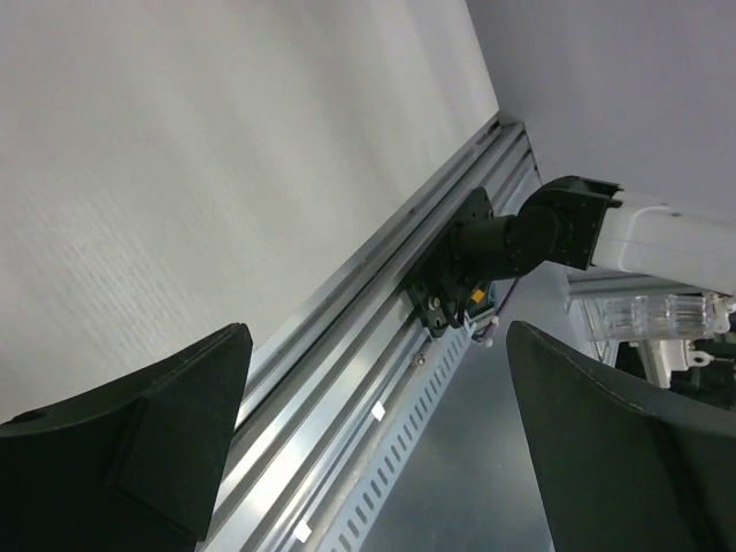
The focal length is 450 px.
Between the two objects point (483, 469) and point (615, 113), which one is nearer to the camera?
point (483, 469)

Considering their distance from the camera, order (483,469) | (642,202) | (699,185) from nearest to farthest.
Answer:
1. (642,202)
2. (483,469)
3. (699,185)

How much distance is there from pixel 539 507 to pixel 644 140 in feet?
1.679

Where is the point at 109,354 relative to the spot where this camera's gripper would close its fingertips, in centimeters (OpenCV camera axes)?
(-12.5, 1.8, 6.1)

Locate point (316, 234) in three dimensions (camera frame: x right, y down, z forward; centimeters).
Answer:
(-4.1, -3.1, 32.3)

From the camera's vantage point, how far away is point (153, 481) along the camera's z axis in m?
0.088

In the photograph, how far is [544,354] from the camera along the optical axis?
0.116 metres

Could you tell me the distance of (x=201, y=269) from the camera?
9.87 inches

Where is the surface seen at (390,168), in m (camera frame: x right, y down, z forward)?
(0.015, -0.097, 0.401)

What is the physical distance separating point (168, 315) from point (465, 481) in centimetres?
34.6

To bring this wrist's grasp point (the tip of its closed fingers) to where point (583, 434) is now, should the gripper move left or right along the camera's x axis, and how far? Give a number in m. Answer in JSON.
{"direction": "right", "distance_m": 0.043}

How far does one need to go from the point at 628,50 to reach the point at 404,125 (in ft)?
1.142

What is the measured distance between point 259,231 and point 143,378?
196 mm

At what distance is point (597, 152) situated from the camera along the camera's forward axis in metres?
0.642

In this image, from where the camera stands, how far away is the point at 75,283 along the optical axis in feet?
0.660

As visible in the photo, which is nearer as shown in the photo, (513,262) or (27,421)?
(27,421)

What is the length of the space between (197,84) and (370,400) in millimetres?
248

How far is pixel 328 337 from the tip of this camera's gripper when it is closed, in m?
0.181

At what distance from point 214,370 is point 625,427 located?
0.313 feet

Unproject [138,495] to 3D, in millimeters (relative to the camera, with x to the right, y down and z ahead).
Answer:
(-43, 40, 82)

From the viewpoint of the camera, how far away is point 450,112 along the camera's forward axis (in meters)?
0.499

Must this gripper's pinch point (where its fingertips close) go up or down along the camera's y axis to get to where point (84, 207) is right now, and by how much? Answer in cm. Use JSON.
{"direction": "up", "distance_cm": 5.1}

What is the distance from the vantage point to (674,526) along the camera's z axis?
67mm

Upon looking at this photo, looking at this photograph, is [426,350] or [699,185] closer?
[426,350]

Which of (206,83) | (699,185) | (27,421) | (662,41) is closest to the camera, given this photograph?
(27,421)

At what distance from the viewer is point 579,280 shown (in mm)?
766

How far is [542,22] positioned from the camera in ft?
1.927
